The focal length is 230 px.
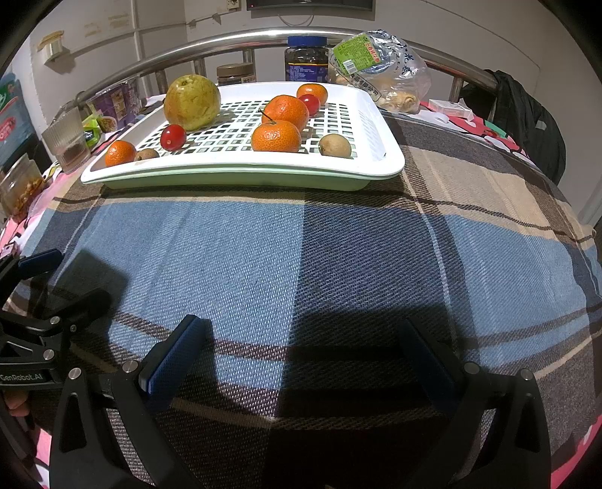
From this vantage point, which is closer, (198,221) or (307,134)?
(198,221)

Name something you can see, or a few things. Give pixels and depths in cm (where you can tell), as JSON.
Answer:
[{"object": "large yellow-green pear", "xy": [193, 101], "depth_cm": 19.3}, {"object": "bagged snack", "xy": [380, 71], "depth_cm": 27.1}, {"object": "food jar", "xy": [19, 187]}, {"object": "white slotted tray", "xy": [380, 124], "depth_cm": 18.3}, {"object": "black bag", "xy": [527, 120]}]

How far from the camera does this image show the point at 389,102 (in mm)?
303

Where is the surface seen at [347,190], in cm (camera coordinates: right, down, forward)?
(3.6, -4.6, 16.7)

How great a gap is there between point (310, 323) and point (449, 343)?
79 millimetres

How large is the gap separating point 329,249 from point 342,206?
0.133 feet

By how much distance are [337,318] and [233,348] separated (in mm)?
54

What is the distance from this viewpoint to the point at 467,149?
0.247m

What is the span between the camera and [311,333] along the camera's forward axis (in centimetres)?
10.9

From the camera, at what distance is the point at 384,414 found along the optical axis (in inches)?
3.25

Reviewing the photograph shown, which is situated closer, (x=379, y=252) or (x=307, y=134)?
(x=379, y=252)

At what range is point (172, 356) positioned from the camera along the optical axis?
0.073 metres

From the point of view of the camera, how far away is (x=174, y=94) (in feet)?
0.600

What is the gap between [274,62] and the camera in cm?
42.8

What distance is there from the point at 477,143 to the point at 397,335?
1.244 feet

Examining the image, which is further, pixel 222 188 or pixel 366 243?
pixel 222 188

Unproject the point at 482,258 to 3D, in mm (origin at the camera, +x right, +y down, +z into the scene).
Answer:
(138, 6, 133)

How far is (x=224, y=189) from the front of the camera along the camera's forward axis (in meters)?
0.173
